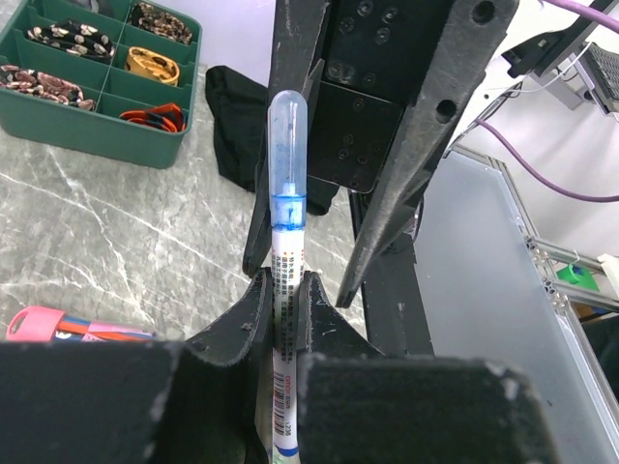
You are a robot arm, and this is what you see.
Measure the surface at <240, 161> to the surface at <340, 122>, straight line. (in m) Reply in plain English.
Around 0.455 m, point to point.
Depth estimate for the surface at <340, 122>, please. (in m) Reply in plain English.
Looks like 0.174 m.
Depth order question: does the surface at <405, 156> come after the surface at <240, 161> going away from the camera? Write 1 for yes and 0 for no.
0
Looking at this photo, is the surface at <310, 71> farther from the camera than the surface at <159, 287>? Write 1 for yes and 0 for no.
0
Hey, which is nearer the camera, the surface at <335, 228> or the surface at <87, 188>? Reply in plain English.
Going with the surface at <87, 188>.
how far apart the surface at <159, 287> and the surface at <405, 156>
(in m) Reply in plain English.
About 0.408 m apart.
